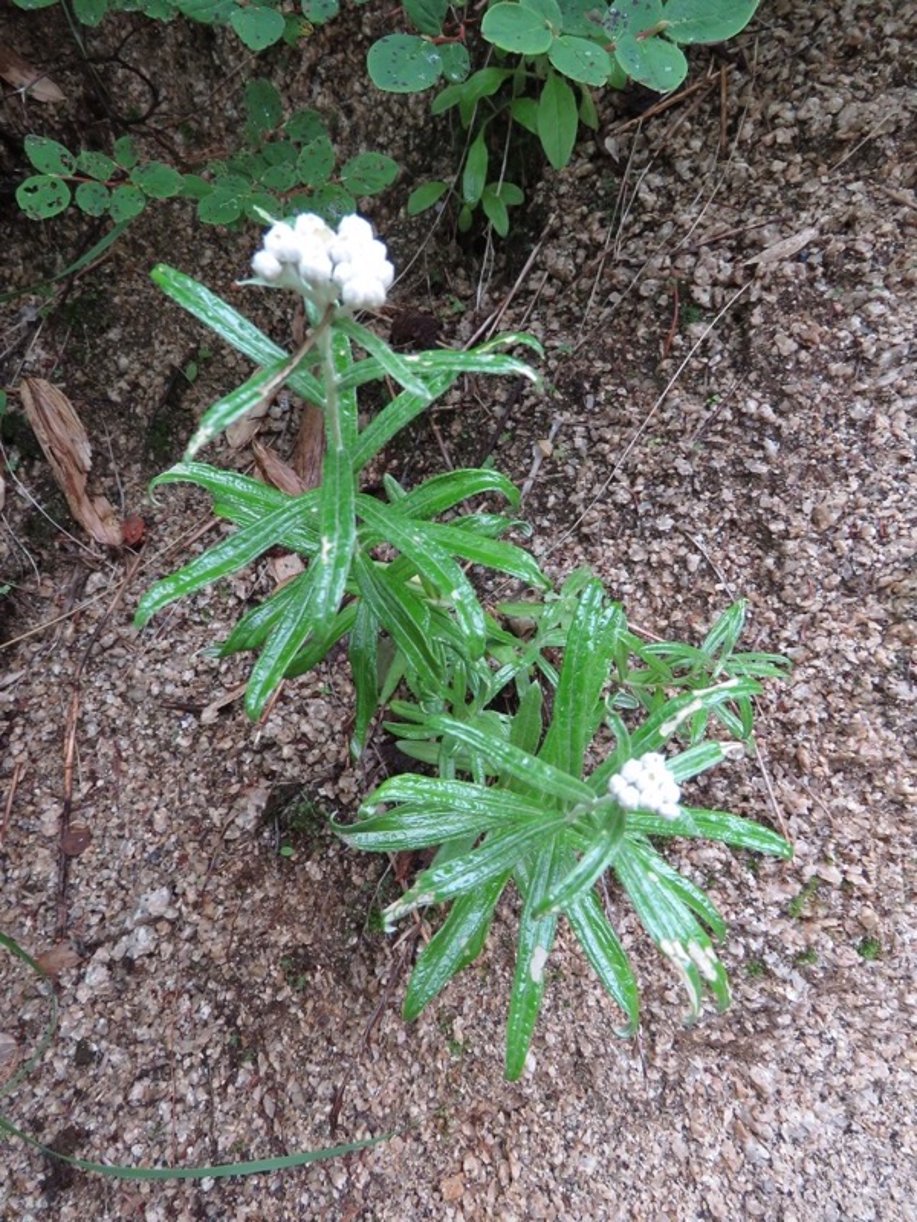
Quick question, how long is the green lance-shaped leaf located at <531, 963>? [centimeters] 7.1cm
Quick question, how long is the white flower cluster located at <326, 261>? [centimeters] 3.0cm
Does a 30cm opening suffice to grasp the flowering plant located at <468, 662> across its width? Yes
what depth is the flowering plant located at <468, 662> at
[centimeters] 27.6cm
